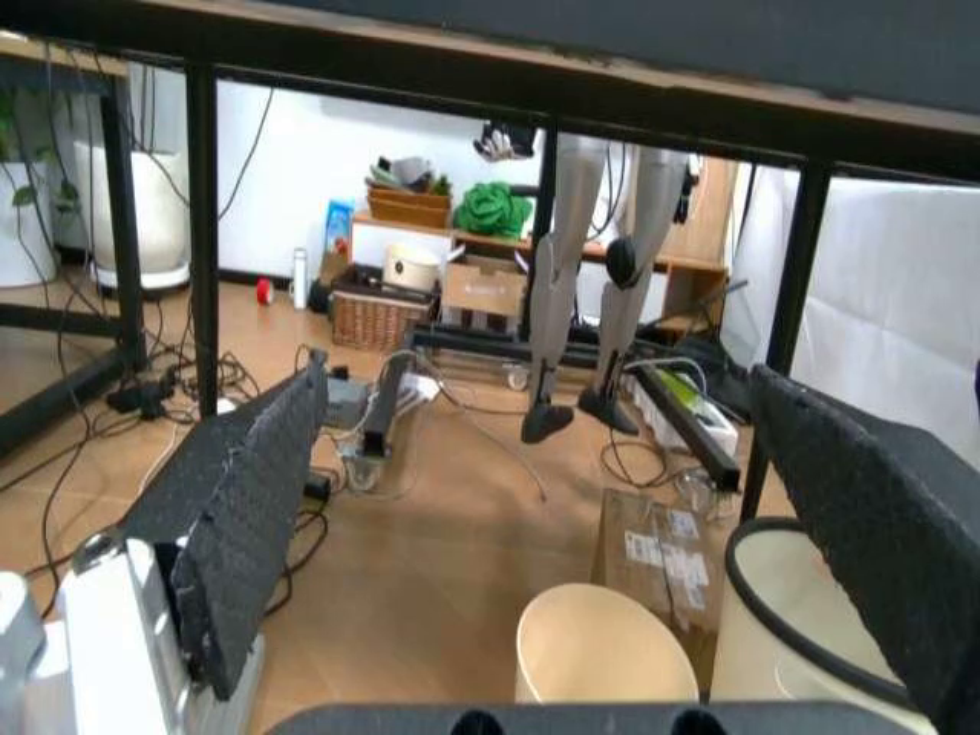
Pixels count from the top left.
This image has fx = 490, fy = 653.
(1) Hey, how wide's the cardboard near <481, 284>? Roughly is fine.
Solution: 33 centimeters.
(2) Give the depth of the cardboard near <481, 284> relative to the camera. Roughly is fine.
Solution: 210 centimeters.
